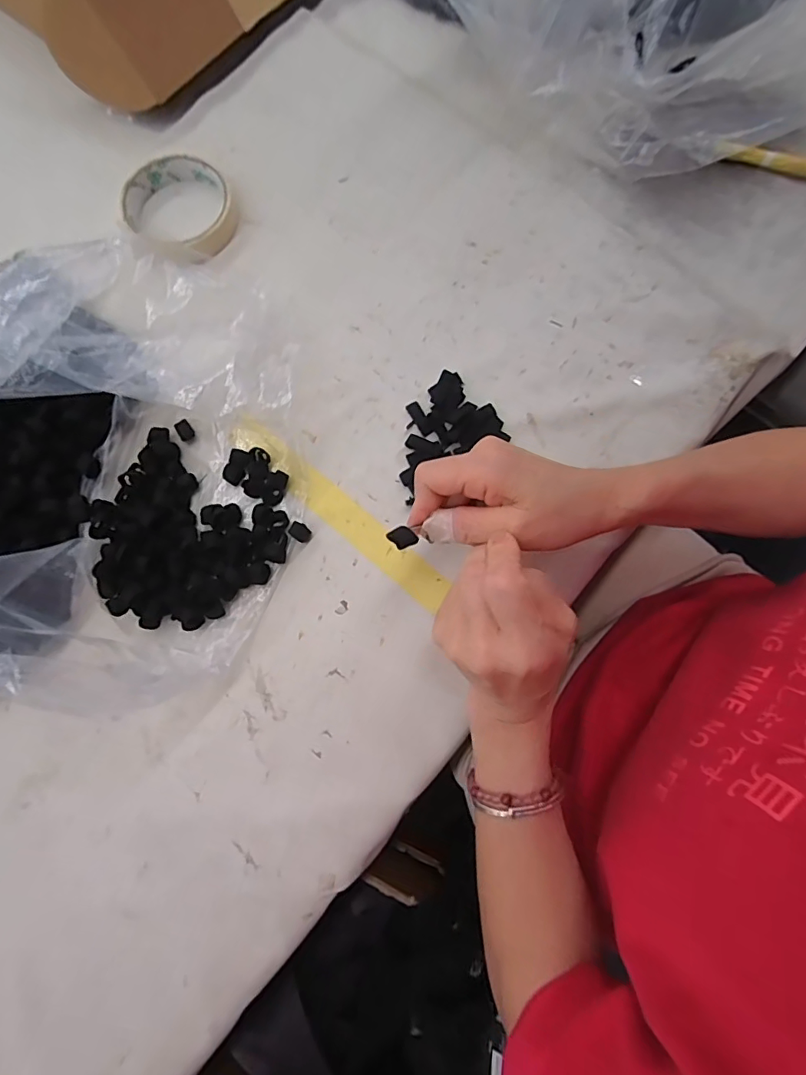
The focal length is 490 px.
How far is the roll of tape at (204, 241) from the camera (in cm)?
38.7
